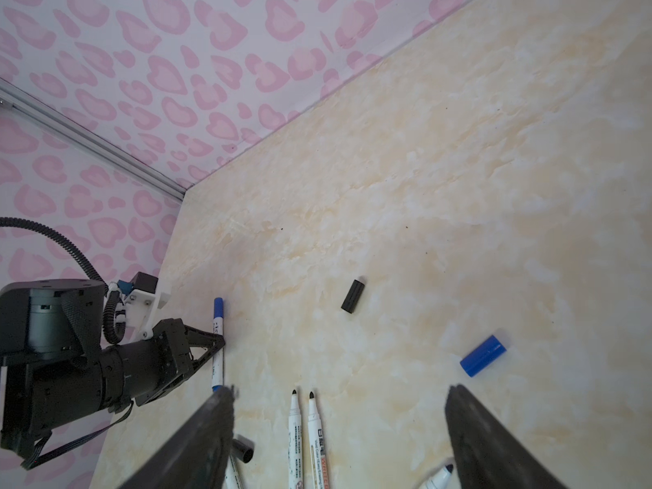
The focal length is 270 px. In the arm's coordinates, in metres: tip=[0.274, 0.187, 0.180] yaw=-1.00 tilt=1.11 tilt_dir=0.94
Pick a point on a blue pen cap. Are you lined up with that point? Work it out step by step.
Blue pen cap: pixel (491, 349)
Where the gripper would land if lowered straight down: (464, 407)
Gap right in the image ≈ 0.030 m
Gap up in the image ≈ 0.036 m
Image right, in the arm's axes = (cos(yaw), sin(yaw)) = (cos(-1.00), sin(-1.00)) = (0.540, -0.841)
Image up, in the arm's axes = (-sin(yaw), cos(yaw)) = (0.841, 0.540)
Move = gap right · image right + gap up · image up = 0.030 · (0.540, -0.841) + 0.036 · (0.841, 0.540) = (0.046, -0.006) m
Target = tip + move = (0.274, 0.187) + (0.046, -0.006) = (0.320, 0.181) m
Length of the move = √(0.046² + (-0.006)²) = 0.046 m
Lined up (within 0.02 m)? 0.046 ≥ 0.02, so no
